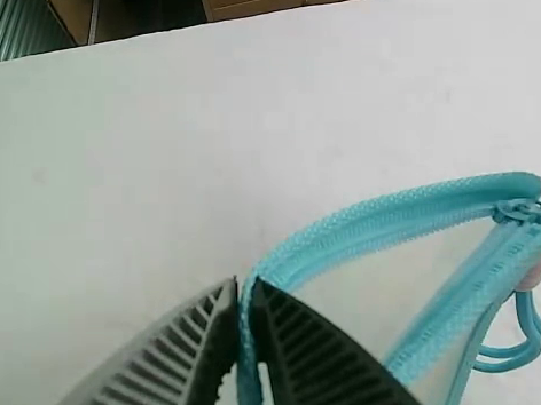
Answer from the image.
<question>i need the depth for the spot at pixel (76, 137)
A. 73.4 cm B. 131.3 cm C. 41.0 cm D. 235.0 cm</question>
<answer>C</answer>
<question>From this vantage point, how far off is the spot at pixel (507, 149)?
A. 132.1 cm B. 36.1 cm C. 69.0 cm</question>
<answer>B</answer>
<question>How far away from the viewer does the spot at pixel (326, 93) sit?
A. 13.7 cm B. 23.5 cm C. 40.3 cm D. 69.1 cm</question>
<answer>C</answer>
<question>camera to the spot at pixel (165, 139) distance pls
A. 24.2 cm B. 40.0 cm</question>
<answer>B</answer>
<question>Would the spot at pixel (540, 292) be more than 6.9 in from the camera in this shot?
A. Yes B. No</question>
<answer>A</answer>
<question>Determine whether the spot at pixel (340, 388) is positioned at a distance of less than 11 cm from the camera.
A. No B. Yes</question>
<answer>B</answer>
